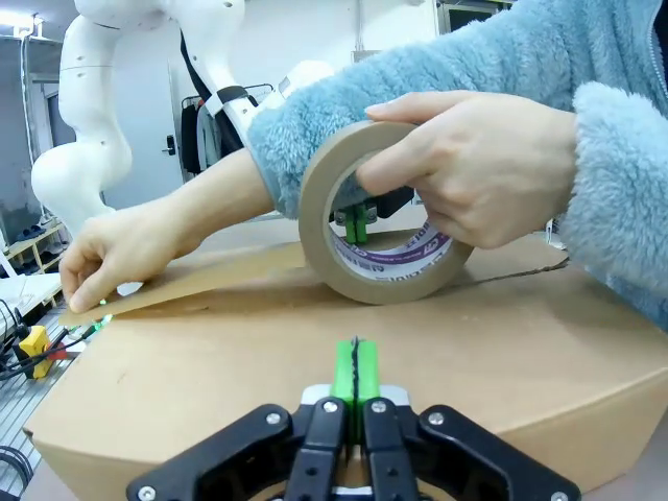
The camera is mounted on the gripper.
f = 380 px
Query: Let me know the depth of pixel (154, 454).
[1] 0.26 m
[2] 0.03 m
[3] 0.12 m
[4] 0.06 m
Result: 3
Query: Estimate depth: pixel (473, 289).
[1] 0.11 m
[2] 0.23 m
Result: 2
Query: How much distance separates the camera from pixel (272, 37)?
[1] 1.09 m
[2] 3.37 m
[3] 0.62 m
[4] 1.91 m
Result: 2
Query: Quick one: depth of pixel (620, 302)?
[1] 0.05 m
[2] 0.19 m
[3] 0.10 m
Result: 2
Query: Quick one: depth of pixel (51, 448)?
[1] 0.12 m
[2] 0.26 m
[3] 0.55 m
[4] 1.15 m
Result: 1
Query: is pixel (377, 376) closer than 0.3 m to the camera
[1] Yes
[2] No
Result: 1
